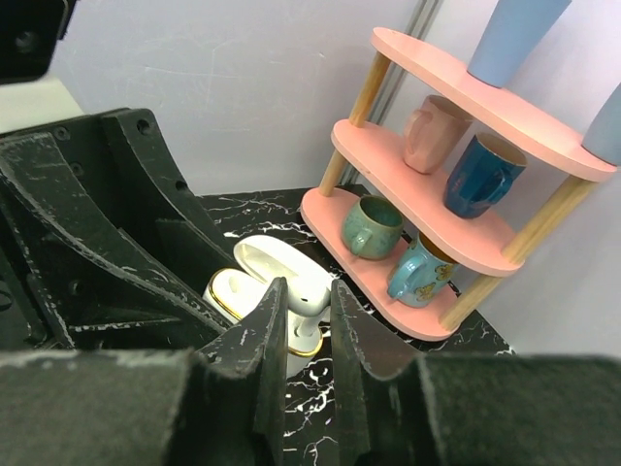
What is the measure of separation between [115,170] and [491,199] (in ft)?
1.613

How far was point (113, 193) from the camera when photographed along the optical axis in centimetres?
17.4

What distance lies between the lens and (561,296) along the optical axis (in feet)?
2.033

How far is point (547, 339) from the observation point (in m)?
0.648

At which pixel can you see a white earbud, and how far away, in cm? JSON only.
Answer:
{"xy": [312, 297], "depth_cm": 15.2}

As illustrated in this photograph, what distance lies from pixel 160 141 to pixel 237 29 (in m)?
0.493

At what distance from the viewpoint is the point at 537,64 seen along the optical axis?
0.597 meters

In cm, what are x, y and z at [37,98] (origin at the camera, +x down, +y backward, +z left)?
(-5.7, -15.5, 11.5)

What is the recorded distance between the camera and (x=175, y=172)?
183 millimetres

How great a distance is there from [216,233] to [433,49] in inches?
23.18

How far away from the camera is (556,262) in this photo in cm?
61.7

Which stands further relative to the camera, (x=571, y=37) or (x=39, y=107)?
(x=571, y=37)

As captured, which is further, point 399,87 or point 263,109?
point 399,87

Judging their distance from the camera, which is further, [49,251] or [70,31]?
[70,31]

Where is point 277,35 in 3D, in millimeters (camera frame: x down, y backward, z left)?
(-334, -626, 60)

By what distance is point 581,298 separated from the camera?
0.595 metres

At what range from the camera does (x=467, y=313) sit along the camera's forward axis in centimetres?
60.4

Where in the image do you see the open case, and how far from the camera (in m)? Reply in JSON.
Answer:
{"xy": [233, 291], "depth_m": 0.157}
